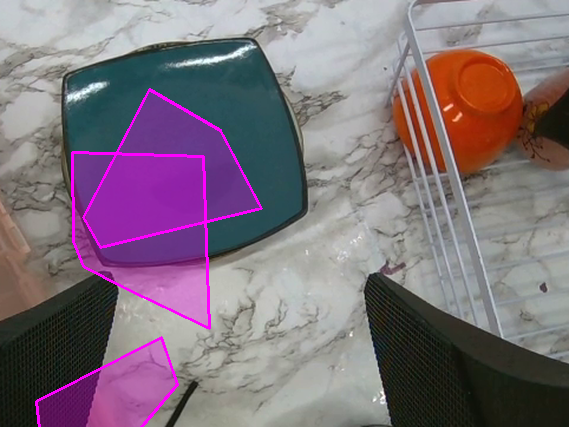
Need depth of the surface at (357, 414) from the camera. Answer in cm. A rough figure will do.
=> 38 cm
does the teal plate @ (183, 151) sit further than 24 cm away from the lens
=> yes
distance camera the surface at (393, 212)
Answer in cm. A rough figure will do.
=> 43 cm
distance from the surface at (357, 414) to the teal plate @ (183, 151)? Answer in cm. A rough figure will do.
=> 26 cm
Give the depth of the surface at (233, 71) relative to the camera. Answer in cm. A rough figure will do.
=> 40 cm
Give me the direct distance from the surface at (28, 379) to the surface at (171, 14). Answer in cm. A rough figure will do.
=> 43 cm
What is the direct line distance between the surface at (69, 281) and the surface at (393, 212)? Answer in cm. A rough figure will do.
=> 29 cm
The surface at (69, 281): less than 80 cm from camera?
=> yes
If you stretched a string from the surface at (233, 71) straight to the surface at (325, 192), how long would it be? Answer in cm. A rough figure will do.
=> 13 cm
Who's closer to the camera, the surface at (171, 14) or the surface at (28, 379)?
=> the surface at (28, 379)
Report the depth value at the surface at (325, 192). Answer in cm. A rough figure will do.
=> 43 cm
